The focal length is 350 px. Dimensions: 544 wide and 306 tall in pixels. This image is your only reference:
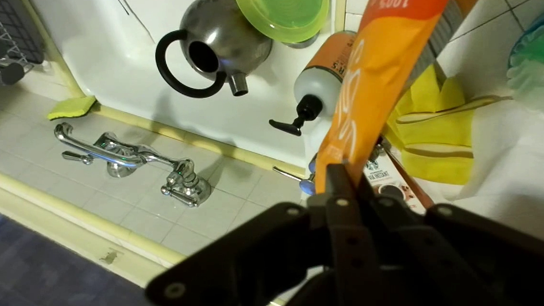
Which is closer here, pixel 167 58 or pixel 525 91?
pixel 525 91

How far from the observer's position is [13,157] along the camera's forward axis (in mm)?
910

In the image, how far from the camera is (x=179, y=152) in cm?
87.2

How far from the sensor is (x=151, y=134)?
0.922 meters

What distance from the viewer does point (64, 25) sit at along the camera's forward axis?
869 mm

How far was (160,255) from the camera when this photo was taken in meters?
0.703

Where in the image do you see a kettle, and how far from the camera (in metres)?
(227,31), 0.688 metres

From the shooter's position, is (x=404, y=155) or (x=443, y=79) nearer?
(x=443, y=79)

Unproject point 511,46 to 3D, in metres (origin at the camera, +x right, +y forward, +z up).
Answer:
(0.272, 0.397, 0.121)

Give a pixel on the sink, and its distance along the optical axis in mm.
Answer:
(126,50), 1006 mm

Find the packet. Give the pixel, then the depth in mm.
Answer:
(376, 69), 145 mm

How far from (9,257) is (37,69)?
0.494 meters

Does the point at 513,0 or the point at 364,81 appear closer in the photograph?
the point at 364,81

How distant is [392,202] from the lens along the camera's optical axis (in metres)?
0.127

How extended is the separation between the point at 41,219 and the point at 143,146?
0.333 metres

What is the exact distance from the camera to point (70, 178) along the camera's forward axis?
84.4cm

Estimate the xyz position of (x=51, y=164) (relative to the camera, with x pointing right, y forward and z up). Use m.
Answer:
(-0.544, 0.880, -0.028)

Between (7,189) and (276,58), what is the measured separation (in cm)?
74.1

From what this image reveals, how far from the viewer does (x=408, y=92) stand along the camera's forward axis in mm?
467

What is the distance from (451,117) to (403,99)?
64 mm
